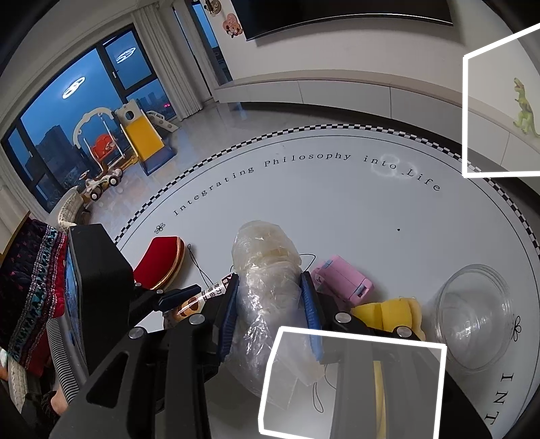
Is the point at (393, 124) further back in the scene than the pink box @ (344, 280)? Yes.
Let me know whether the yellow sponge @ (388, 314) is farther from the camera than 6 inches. No.
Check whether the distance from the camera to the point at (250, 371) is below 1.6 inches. No.
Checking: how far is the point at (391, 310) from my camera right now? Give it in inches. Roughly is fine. 4 inches.
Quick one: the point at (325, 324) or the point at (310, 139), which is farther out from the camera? The point at (310, 139).
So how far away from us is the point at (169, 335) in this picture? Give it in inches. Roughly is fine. 3 inches.
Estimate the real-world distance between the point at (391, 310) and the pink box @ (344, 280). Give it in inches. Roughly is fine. 2 inches.
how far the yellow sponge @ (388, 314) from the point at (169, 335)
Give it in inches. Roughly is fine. 5 inches.
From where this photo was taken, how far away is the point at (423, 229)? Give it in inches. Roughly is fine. 7 inches.
